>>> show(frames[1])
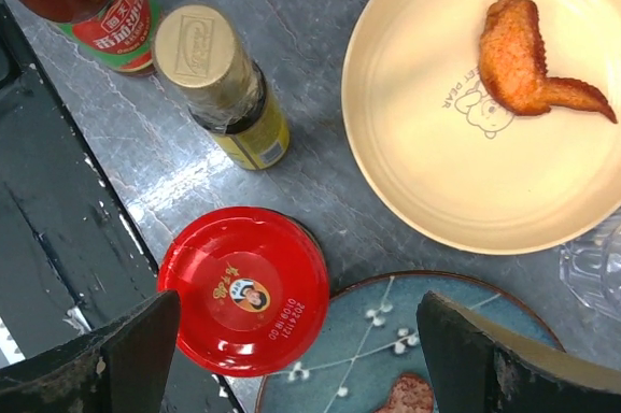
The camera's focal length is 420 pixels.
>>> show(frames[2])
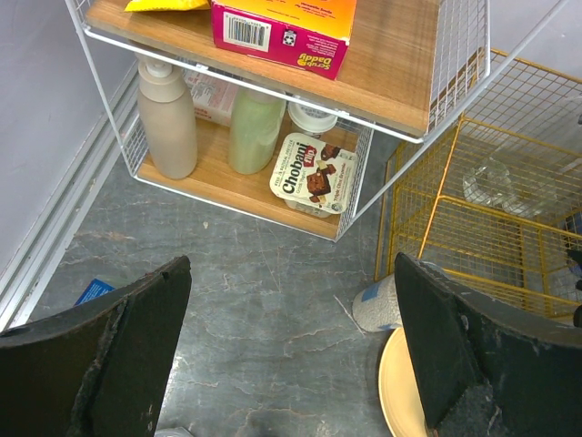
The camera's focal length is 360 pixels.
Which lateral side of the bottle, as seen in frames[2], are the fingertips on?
right

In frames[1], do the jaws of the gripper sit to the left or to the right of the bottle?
right

